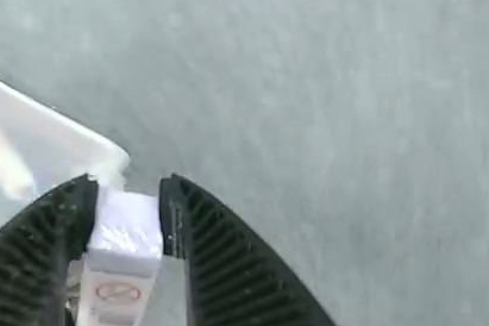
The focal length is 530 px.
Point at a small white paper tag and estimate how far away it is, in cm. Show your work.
Position in the image: (118, 280)
Edge pixels: (82, 269), (151, 287)
Size in the image = sqrt((151 - 82)^2 + (287 - 269)^2) = 71 px
Physical size ≈ 1.7 cm
Distance = focal length * physical size / size in the image = 530 * 1.7 / 71 = 12.7 cm
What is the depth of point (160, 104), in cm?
31.5
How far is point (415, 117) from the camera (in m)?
0.339
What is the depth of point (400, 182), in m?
0.332
